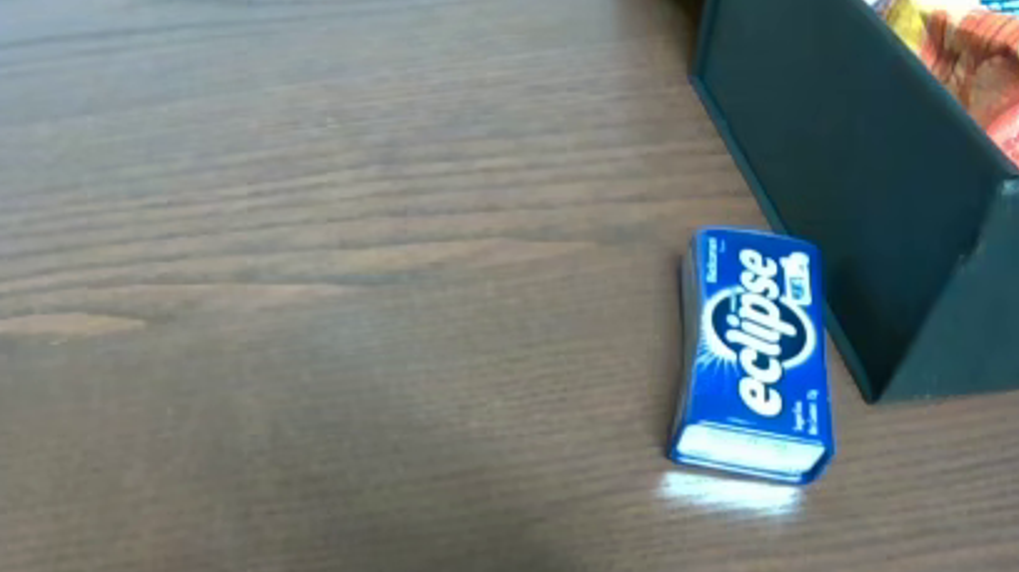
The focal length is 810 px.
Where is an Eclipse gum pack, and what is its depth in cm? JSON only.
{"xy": [755, 353], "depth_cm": 22.2}
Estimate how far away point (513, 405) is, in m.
0.247
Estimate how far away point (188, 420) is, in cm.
25.2
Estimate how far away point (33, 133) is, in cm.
35.8
